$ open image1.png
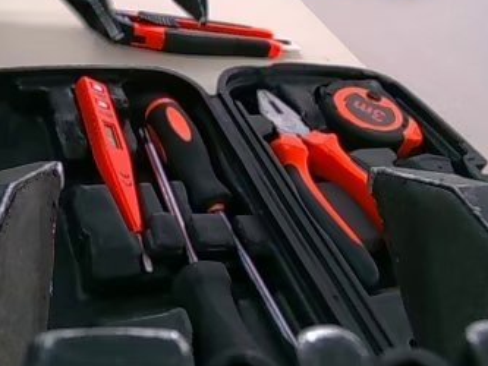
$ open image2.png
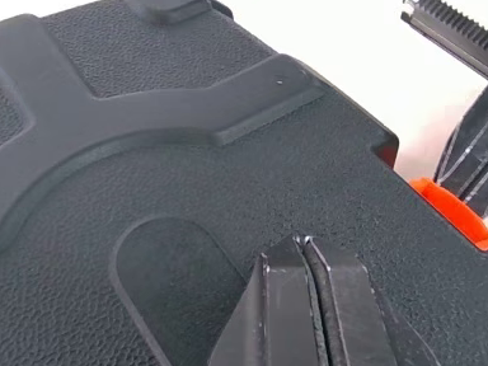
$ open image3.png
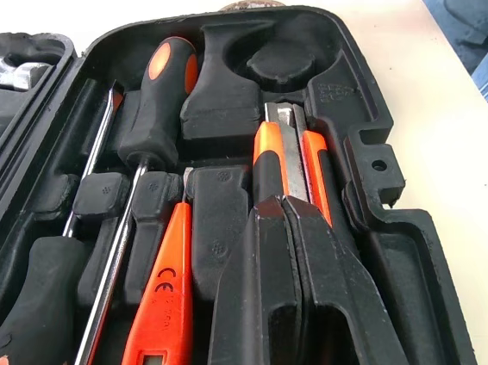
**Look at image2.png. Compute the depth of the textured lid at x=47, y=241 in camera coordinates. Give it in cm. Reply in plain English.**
From where the picture was taken, the textured lid at x=47, y=241 is about 10.7 cm away.

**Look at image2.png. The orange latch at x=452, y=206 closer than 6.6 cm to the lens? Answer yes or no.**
No.

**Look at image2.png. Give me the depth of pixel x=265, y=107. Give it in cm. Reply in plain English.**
From where the picture was taken, pixel x=265, y=107 is about 13.5 cm away.

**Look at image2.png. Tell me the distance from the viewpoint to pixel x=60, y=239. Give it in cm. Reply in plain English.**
From where the picture was taken, pixel x=60, y=239 is about 10.8 cm away.

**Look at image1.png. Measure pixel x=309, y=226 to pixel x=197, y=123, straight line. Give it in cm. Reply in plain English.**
The vector from pixel x=309, y=226 to pixel x=197, y=123 has a length of 9.6 cm.

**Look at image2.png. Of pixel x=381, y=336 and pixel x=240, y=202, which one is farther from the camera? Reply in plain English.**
Comparing how far pixel x=240, y=202 and pixel x=381, y=336 are from the camera, the farther is pixel x=240, y=202.

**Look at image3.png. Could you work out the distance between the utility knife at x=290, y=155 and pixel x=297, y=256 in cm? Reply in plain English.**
The vector from the utility knife at x=290, y=155 to pixel x=297, y=256 has a length of 6.7 cm.

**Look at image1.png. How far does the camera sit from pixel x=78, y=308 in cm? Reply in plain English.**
Along the camera's viewing axis, pixel x=78, y=308 is 22.7 cm out.

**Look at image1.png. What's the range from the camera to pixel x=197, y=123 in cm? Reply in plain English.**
The range from the camera to pixel x=197, y=123 is 32.9 cm.

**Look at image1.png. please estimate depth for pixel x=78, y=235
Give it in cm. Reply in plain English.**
As far as I can tell, pixel x=78, y=235 is 24.3 cm from the camera.

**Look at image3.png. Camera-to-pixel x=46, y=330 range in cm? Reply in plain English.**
Seen from the camera, pixel x=46, y=330 lies at a depth of 9.8 cm.

